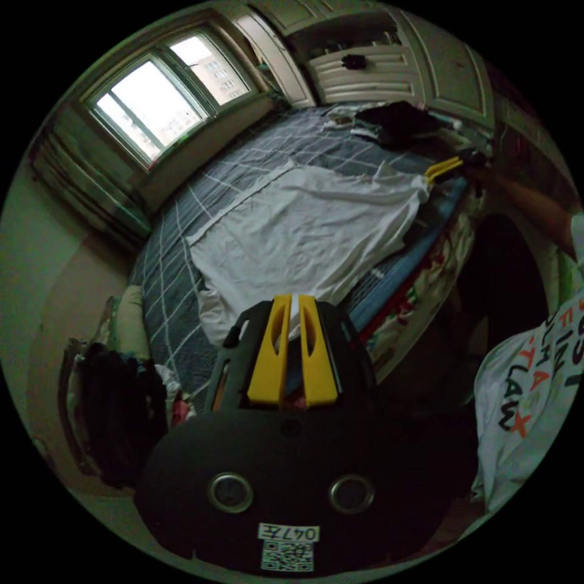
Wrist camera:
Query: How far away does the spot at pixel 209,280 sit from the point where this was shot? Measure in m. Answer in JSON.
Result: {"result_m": 0.641}
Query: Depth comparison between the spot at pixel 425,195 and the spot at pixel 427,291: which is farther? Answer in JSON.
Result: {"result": "spot at pixel 425,195"}
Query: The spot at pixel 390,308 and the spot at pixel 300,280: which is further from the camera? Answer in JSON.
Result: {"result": "spot at pixel 300,280"}
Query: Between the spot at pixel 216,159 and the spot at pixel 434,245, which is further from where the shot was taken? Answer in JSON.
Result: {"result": "spot at pixel 216,159"}
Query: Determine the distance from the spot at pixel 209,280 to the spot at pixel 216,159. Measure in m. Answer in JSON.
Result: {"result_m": 2.004}
